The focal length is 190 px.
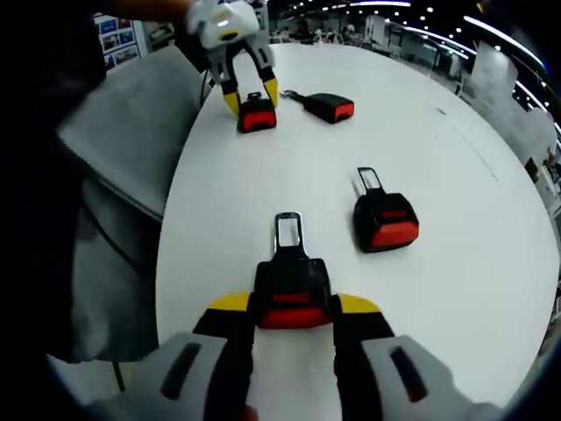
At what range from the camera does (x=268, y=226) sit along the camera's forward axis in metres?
0.16

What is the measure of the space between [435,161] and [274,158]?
0.778ft

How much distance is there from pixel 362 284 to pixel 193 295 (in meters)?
0.14

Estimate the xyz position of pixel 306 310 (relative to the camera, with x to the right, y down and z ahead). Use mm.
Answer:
(12, 58, 102)

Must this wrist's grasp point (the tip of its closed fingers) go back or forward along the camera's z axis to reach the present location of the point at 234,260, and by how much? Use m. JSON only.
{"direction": "forward", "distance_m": 0.021}

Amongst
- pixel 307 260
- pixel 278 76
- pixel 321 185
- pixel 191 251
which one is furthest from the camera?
pixel 278 76

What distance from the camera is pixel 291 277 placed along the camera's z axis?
117 millimetres

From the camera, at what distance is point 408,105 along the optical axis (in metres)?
0.31

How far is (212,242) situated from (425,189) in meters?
0.24

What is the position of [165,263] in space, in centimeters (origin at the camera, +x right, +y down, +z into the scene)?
(-11.4, 4.5, 14.5)

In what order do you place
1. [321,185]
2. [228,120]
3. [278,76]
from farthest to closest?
[278,76] > [228,120] > [321,185]

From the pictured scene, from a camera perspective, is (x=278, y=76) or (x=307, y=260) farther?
(x=278, y=76)

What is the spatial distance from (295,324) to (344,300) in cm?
3.4

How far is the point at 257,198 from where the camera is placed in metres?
0.18

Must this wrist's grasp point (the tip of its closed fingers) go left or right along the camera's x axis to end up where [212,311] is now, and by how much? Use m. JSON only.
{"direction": "left", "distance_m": 0.041}

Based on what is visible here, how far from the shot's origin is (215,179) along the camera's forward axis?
0.646ft

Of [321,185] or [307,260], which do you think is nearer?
[307,260]

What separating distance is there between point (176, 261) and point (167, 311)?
48mm

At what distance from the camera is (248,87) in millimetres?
369

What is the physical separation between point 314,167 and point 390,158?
0.11m

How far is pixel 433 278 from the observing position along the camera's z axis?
123 millimetres

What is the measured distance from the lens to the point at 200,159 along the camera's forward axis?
22.0 cm

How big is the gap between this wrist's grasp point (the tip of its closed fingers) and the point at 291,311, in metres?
0.02

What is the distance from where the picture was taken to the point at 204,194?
0.19 m

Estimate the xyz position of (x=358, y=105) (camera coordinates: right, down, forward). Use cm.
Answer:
(13.9, -20.9, 28.9)

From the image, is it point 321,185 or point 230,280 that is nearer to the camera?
point 230,280

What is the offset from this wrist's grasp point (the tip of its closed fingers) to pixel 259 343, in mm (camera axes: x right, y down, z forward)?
(-23, 30, -15)
